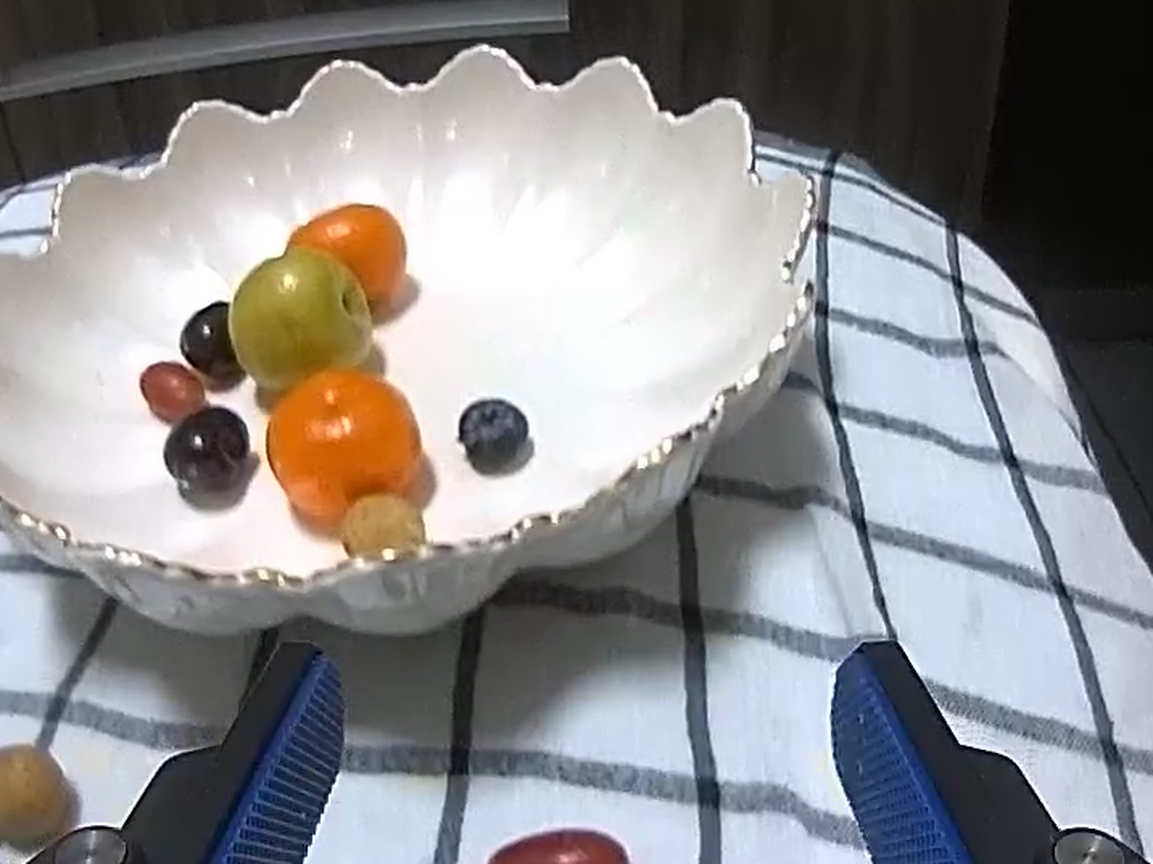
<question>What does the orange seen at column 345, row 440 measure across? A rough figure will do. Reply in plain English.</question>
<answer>I'd estimate 4cm.</answer>
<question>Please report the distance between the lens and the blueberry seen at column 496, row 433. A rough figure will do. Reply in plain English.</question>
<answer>Estimated at 29cm.</answer>
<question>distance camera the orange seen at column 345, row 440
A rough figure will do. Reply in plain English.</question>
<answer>27cm from the camera.</answer>
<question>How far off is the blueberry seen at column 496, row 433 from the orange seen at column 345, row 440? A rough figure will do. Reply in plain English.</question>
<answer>~5cm</answer>
